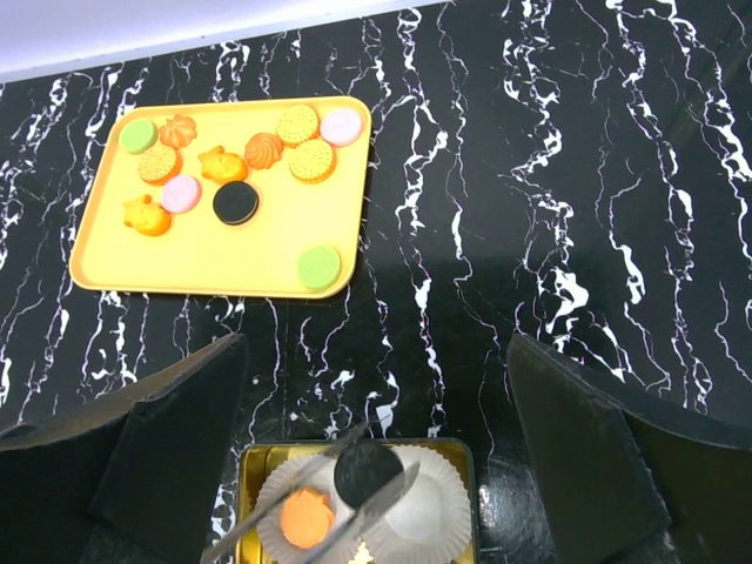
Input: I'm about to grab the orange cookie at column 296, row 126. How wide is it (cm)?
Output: 5 cm
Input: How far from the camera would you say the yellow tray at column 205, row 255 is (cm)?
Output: 46 cm
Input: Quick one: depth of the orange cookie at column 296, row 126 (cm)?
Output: 48 cm
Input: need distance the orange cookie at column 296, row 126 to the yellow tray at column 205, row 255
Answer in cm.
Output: 16 cm
